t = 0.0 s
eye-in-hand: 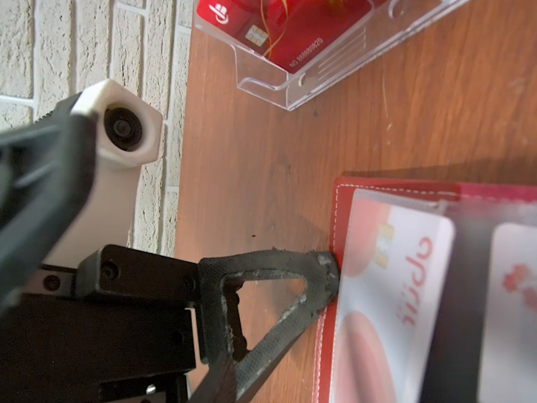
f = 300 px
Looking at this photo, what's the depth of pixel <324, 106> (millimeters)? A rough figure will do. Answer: 138 millimetres
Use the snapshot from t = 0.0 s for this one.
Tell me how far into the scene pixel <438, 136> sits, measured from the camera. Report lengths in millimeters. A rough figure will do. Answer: 83 millimetres
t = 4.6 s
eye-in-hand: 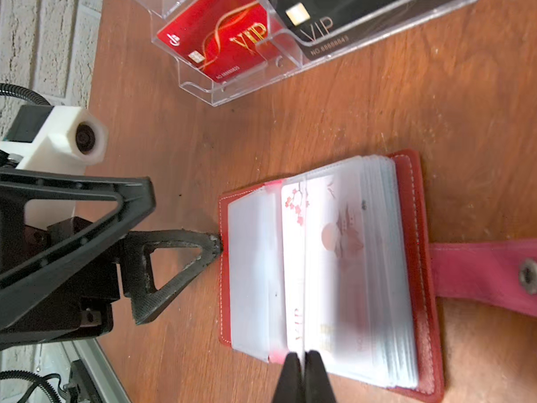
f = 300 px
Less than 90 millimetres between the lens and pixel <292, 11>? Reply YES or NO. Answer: NO
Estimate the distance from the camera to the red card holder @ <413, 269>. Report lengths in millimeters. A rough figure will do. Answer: 124 millimetres
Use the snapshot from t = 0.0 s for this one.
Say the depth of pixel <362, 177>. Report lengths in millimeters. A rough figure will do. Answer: 114 millimetres
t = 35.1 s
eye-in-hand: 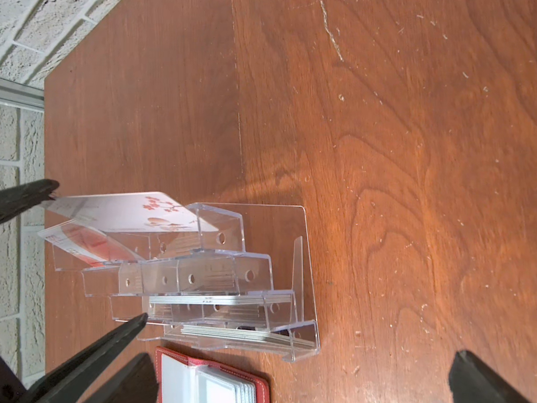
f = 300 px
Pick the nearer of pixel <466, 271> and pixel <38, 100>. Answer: Pixel <466, 271>
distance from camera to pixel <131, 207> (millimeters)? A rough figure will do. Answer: 167 millimetres
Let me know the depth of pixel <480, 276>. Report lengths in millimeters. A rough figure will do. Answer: 153 millimetres
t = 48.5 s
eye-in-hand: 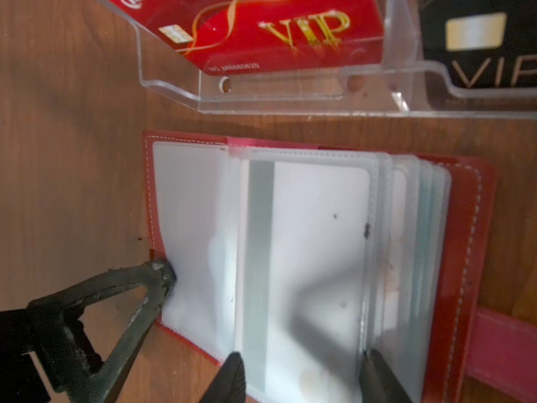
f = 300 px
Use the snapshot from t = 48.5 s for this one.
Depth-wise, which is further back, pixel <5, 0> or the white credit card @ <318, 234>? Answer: Pixel <5, 0>
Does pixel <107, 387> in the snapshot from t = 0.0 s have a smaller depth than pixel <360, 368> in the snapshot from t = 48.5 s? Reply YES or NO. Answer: NO
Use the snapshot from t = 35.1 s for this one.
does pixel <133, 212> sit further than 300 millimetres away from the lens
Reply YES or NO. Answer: NO
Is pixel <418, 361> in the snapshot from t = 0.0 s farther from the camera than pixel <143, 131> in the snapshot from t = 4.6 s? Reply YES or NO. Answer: NO
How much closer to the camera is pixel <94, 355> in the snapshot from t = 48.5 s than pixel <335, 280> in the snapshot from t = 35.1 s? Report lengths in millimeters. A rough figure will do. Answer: 36 millimetres
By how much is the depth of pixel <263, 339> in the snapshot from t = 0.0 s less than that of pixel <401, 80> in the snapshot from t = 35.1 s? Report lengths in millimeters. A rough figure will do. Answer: 59 millimetres
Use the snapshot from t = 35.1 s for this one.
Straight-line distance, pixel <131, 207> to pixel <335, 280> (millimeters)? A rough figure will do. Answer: 138 millimetres
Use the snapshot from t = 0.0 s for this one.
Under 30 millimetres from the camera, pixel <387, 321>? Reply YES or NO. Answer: NO
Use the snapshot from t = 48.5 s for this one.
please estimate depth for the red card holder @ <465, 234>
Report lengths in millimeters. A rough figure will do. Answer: 81 millimetres
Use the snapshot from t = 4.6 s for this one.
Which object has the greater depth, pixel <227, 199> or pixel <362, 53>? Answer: Pixel <227, 199>
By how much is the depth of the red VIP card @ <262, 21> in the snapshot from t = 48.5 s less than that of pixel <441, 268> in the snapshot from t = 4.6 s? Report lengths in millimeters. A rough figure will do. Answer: 26 millimetres
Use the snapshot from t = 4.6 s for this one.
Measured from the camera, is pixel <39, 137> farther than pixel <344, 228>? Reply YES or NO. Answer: YES
